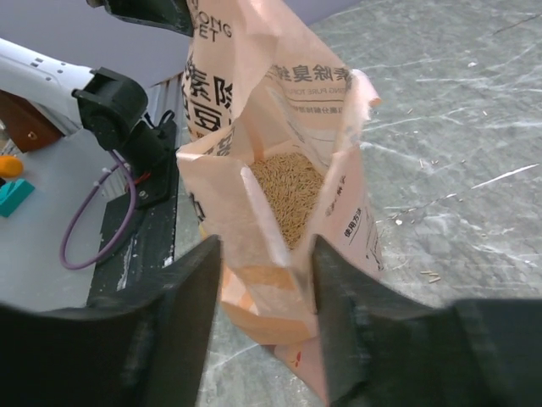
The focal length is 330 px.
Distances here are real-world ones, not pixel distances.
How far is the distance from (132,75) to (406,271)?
705 mm

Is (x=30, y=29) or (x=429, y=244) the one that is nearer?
(x=429, y=244)

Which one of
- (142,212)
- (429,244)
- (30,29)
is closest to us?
(429,244)

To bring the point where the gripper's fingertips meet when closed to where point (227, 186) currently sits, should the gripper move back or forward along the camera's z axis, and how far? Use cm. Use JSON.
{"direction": "back", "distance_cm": 2.2}

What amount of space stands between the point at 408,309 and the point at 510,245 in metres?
0.26

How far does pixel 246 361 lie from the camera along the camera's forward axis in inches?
11.54

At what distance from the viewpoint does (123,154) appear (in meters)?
0.50

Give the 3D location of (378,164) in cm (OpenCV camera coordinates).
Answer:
(11.5, -4.3, 38.0)

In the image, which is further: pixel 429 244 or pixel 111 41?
pixel 111 41

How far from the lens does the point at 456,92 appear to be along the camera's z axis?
1.331 feet

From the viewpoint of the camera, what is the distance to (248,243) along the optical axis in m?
0.14

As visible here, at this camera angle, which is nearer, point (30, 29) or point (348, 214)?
point (348, 214)

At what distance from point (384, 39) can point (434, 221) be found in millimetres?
365

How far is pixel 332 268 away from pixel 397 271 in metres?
0.22

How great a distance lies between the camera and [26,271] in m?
0.49

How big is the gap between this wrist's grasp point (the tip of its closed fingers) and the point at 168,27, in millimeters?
180

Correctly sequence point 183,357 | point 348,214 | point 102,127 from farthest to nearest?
point 102,127
point 348,214
point 183,357

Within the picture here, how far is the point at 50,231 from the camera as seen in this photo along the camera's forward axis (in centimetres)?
53.6

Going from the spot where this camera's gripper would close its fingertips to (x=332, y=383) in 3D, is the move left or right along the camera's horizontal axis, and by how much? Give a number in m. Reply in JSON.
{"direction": "right", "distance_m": 0.021}

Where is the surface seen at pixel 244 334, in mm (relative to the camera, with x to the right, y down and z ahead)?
(-31, 124, 310)

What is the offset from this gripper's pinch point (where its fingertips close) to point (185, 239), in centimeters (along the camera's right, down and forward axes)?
(-11.0, 2.9, 26.9)

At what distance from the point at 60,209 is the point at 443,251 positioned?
590 mm

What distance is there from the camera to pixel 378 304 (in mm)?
73

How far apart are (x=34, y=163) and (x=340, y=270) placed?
2.805 feet

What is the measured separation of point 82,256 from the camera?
1.532ft

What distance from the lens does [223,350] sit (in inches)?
12.10

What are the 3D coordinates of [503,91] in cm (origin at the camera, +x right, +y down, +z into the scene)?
(26.1, -12.8, 38.0)
